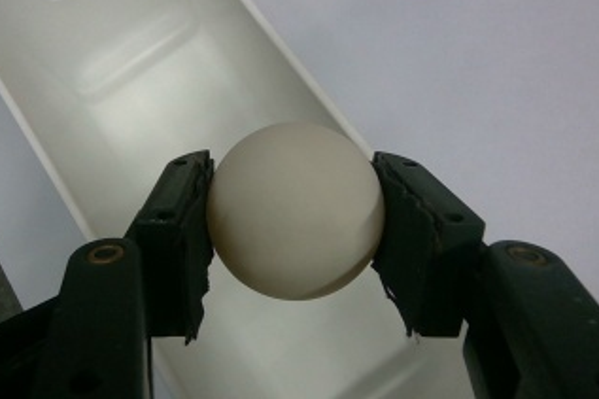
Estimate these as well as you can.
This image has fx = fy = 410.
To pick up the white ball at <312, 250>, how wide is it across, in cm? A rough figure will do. Approximately 4 centimetres
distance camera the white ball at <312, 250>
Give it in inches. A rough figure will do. Approximately 3 inches
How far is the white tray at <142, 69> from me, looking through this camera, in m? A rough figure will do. Approximately 0.25 metres
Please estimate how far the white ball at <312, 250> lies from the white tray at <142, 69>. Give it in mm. Approximately 207 millimetres
